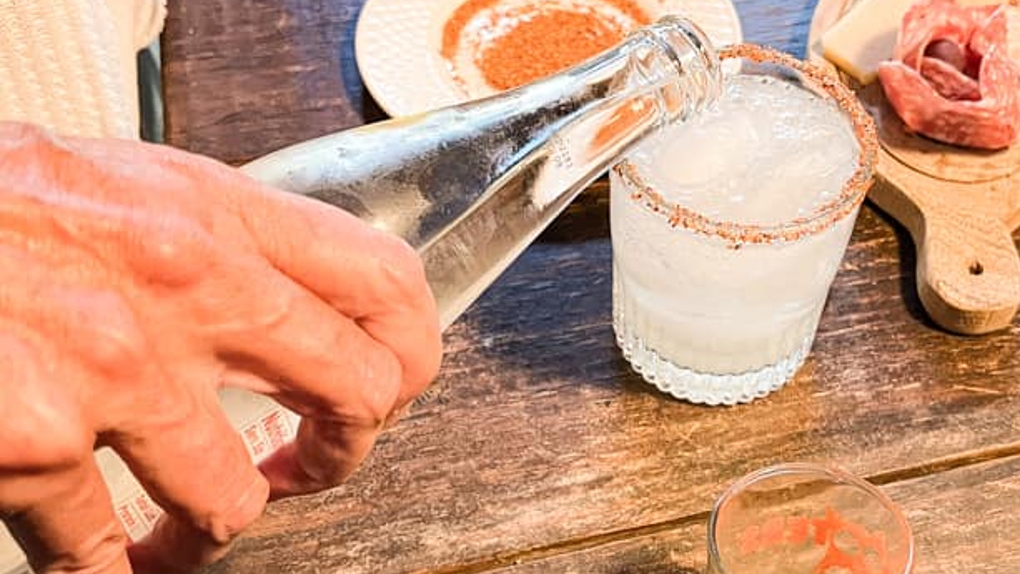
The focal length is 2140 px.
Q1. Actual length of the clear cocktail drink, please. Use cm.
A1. 11.1 cm

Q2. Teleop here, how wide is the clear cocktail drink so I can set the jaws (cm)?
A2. 7.5 cm

